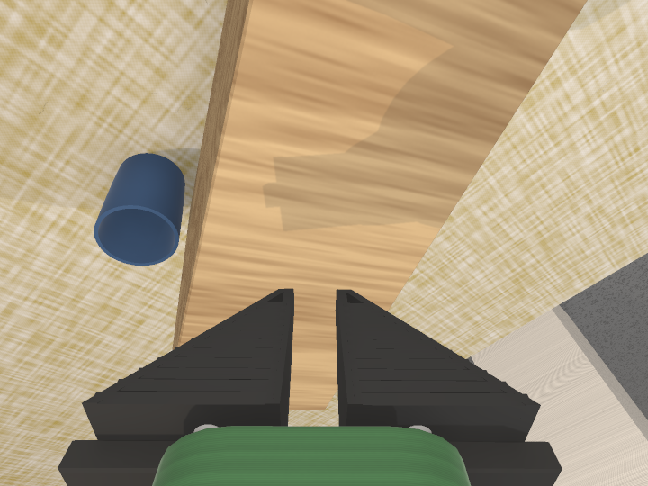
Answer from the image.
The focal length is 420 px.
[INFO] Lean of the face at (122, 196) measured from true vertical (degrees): 0°
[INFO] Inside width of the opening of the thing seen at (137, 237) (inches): 1.7 inches
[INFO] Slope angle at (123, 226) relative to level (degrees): 89°
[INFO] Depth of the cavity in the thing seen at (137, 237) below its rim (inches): 2.3 inches
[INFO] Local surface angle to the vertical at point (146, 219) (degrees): 2°
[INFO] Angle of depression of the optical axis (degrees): 48°
